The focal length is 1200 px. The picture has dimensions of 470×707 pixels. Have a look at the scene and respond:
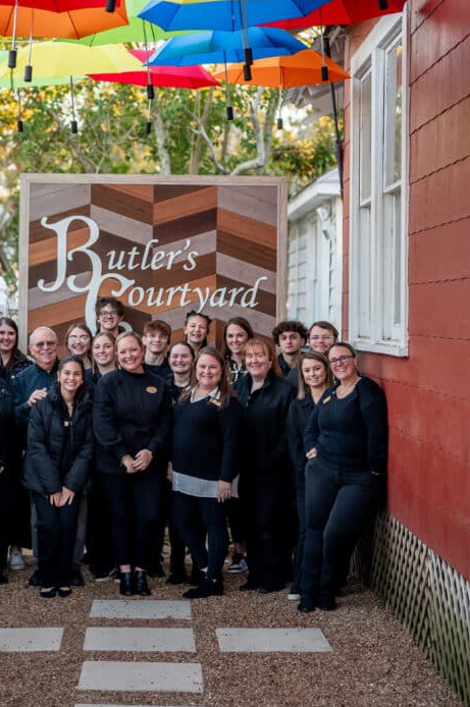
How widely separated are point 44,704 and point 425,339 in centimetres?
276

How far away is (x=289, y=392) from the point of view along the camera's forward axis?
8349mm

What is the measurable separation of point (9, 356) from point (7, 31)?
8.70 ft

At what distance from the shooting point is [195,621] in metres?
7.30

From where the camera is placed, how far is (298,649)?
666cm

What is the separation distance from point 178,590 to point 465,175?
380cm

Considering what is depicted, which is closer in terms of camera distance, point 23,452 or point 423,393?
point 423,393

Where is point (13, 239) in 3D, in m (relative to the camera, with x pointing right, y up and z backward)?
(-6.00, 3.08, -32.20)

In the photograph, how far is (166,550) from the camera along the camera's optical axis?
9.99m

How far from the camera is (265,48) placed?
785 centimetres

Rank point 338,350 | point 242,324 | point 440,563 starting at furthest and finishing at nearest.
point 242,324 → point 338,350 → point 440,563

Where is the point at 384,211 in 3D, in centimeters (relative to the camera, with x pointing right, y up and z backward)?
(104, 99, -832)

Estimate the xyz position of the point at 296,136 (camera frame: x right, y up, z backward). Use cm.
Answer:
(138, 490, -2683)

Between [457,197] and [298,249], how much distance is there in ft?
63.1

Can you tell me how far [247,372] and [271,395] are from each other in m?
0.67

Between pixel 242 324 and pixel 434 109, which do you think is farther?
pixel 242 324

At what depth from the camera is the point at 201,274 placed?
10.3m

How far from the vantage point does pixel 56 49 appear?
29.0 feet

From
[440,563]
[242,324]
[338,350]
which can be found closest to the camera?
[440,563]

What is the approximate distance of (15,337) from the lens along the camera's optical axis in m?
9.29

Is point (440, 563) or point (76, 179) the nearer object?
point (440, 563)

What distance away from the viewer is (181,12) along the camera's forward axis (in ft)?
23.7

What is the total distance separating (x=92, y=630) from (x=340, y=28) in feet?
16.6
